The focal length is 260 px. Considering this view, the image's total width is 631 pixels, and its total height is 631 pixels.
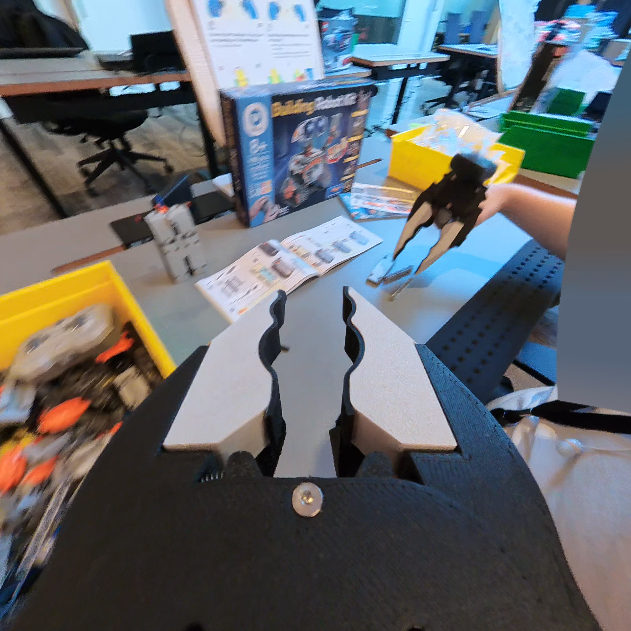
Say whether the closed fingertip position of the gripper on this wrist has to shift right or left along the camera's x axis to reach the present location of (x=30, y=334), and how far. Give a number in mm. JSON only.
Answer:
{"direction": "left", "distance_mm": 334}

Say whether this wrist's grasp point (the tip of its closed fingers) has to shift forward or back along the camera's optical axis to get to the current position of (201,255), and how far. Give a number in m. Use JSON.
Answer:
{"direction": "forward", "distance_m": 0.301}

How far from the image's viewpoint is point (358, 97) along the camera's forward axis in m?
0.537

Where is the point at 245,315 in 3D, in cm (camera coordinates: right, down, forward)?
(-2.9, 0.0, 11.1)

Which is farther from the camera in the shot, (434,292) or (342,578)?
(434,292)

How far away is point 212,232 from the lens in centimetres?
55.7

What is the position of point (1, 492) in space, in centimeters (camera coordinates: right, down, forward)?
(-28.5, 16.1, 24.1)

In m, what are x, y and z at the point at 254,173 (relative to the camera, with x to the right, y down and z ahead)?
(-0.114, -0.265, 0.495)

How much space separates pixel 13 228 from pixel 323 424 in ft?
8.005

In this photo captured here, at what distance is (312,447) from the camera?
0.301 metres

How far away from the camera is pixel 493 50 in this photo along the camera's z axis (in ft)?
11.358

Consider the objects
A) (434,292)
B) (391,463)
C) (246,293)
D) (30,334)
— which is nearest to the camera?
(391,463)

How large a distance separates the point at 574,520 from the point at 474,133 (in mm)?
875

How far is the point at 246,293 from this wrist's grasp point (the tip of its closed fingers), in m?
0.316

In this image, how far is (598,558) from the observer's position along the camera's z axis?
0.647 ft

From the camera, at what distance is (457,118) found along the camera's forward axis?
2.441 feet

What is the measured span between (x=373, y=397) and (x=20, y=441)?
407mm

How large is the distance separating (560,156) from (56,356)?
4.069 feet

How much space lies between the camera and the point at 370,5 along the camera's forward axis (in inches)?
173.08

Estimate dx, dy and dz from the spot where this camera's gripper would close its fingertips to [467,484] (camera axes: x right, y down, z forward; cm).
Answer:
(3.2, 5.0, -9.7)

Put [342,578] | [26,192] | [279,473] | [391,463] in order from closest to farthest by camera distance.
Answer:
[342,578]
[391,463]
[279,473]
[26,192]

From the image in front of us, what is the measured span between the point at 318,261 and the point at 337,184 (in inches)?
10.91

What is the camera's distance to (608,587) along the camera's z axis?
0.186 meters

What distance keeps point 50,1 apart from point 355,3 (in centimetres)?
405.5

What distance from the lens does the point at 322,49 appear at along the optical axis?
5.926 feet

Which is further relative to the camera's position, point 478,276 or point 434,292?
point 478,276
